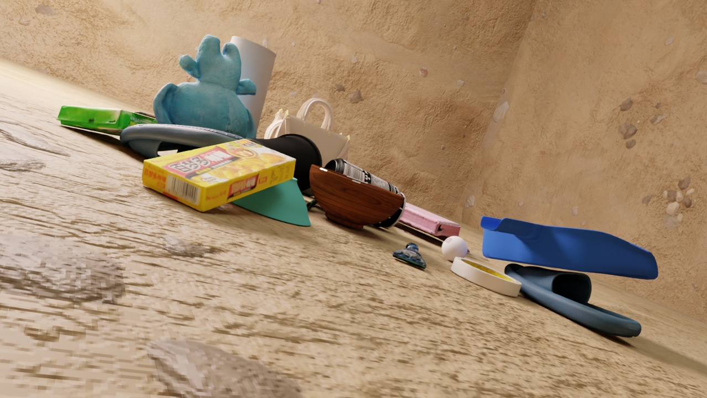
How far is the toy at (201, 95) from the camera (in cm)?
78.2
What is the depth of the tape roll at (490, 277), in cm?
68.8
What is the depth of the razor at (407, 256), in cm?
66.4
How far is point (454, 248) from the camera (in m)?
0.786
